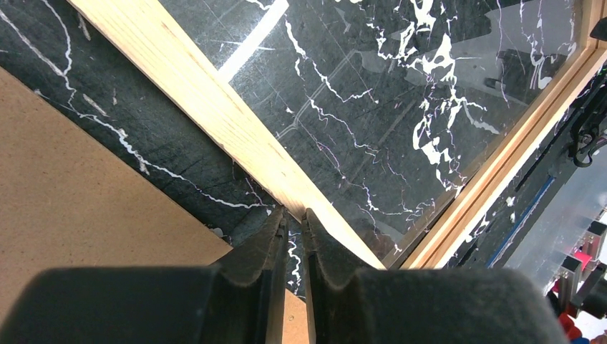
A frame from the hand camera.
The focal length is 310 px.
[request] If you measured from the camera, how much farther would the surface at (492, 61) be than the surface at (215, 254)?
A) 8 cm B) 5 cm
[reply] A
[request] The surface at (501, 223) — depth?
A) 38 cm B) 22 cm
[reply] A
[request] Between the surface at (255, 71) and the surface at (514, 129), what's closest to the camera?
A) the surface at (255, 71) B) the surface at (514, 129)
[reply] A
[request] Can you tell how far the surface at (190, 97) is from the camera?
A) 55 cm B) 26 cm C) 5 cm D) 12 cm
[reply] D
[request] Report the depth value at the surface at (530, 217).
A) 167 cm B) 84 cm C) 43 cm D) 22 cm
[reply] C
